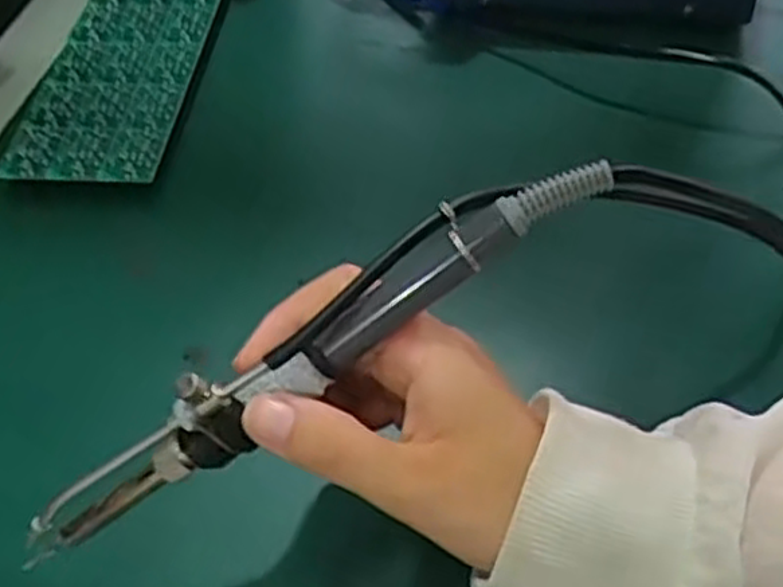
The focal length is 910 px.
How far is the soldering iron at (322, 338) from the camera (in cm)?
26.2
